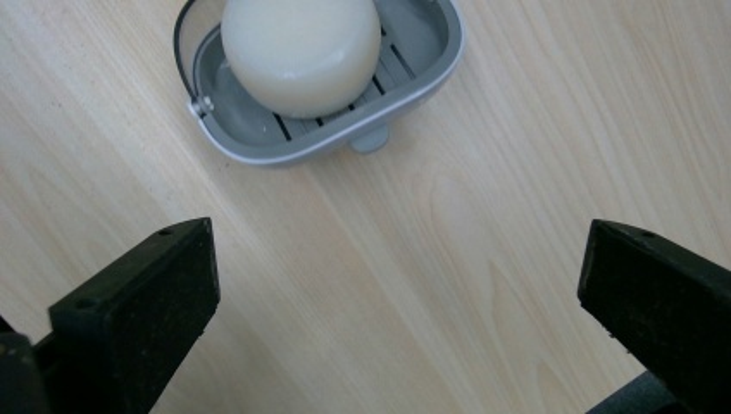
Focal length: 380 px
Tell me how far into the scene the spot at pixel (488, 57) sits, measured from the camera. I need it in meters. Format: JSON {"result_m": 0.23}
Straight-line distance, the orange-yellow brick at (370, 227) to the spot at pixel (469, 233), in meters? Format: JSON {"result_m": null}
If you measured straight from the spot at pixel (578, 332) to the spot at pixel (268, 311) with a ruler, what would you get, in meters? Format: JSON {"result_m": 0.22}
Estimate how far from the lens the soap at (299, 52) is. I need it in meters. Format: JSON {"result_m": 0.15}
